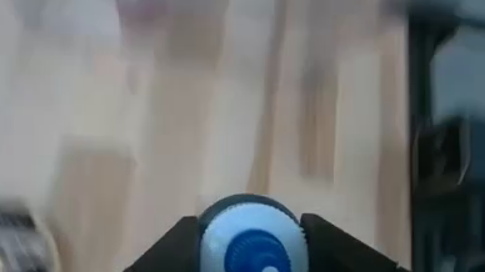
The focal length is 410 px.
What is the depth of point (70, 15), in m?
0.283
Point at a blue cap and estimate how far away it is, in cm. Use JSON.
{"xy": [256, 257], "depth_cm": 8.7}
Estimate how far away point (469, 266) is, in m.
0.236
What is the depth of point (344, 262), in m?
0.076
